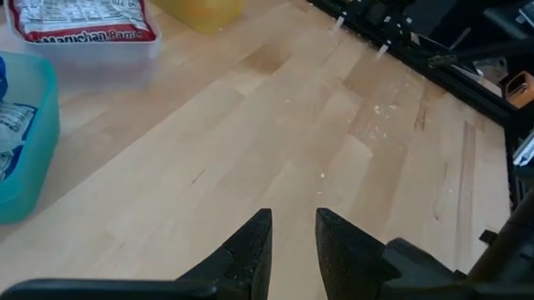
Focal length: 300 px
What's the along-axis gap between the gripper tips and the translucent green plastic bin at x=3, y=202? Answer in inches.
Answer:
around 3.3 inches
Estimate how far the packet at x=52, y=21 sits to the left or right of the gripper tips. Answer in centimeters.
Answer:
left: 21.0 centimeters
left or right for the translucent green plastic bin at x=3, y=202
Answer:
left
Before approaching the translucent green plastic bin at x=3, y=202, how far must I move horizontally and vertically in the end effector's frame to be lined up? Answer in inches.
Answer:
left: 7.5 inches, then down: 1.4 inches
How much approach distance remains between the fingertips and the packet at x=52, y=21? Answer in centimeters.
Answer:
around 20.6 centimeters
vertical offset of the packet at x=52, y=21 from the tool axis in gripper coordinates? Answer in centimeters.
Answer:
up: 9.0 centimeters
